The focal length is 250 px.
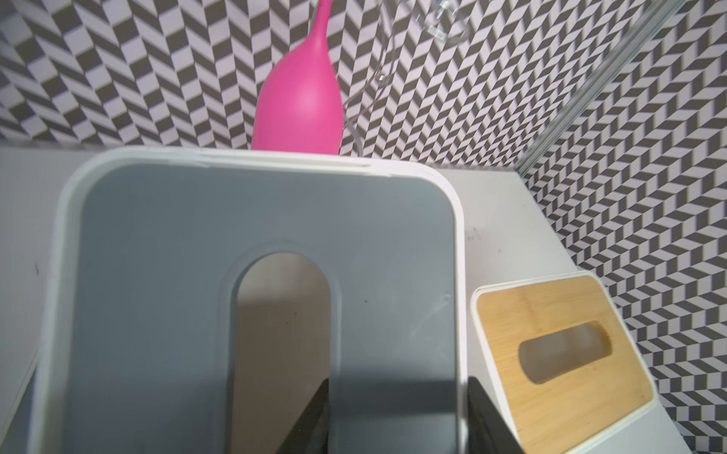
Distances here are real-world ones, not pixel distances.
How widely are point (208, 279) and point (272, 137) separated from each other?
20.6 cm

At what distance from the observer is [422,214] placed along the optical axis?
8.7 cm

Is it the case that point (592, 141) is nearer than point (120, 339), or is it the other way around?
point (120, 339)

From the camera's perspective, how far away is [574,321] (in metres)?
0.23

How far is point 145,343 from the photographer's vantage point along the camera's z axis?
0.255ft

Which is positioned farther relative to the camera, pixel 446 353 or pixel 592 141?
pixel 592 141

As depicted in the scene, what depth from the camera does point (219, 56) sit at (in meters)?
0.36

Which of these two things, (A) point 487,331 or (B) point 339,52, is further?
(B) point 339,52

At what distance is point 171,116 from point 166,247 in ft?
1.50

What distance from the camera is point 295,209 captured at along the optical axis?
0.08 metres

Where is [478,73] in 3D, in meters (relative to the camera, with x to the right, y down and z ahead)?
(0.195, -0.299, 0.492)

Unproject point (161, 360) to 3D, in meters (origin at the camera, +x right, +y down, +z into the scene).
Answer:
(-0.067, 0.035, 0.078)

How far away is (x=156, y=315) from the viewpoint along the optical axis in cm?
7.8

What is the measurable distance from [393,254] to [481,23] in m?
0.50

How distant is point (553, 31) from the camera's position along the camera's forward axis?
18.29 inches

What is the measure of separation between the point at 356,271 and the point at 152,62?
46.2cm

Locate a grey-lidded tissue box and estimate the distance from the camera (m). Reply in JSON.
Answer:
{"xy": [196, 255], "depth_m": 0.080}

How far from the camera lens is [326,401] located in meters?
0.08
